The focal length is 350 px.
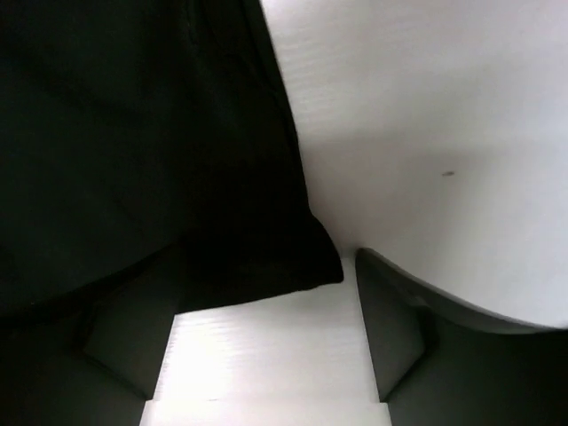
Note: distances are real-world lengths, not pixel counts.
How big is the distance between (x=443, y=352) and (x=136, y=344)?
0.270 feet

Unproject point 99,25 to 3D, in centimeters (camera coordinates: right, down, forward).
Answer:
(-5.8, -6.0, 10.7)

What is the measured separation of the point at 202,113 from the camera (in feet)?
0.396

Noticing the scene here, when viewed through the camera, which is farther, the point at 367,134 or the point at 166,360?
the point at 166,360

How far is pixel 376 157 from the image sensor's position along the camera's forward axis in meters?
0.126

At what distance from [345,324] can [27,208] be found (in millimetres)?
158

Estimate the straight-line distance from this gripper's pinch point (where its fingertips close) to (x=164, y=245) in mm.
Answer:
48

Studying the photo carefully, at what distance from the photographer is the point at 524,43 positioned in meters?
0.102

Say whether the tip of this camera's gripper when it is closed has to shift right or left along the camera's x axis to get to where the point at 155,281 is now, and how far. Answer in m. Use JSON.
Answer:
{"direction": "left", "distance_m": 0.037}

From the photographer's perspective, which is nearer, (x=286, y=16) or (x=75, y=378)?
(x=75, y=378)

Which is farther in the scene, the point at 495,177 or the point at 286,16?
the point at 495,177

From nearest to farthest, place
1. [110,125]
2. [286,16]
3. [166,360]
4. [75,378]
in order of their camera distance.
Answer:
[75,378]
[286,16]
[110,125]
[166,360]

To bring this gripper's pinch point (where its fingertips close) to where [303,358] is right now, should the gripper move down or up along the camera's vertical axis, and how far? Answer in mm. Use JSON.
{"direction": "down", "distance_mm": 63}

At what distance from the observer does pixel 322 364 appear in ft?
0.654

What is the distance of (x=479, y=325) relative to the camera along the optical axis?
0.222 ft

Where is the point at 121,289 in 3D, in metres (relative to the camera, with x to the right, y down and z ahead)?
(-0.044, 0.019, 0.094)

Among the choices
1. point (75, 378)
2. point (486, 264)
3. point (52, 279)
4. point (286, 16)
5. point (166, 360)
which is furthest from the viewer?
point (166, 360)

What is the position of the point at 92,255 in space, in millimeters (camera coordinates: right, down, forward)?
(-91, 17, 163)

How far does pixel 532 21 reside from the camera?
3.90 inches

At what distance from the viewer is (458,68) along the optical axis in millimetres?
107

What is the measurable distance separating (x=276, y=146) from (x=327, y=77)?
29 millimetres

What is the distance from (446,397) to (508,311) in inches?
4.76

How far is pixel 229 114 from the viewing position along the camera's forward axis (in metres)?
0.120

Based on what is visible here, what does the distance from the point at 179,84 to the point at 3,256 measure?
130 mm

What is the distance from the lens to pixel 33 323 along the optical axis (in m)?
0.067

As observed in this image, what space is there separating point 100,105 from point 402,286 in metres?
0.117

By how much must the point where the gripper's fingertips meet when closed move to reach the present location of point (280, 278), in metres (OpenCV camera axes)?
(0.004, 0.011, 0.012)
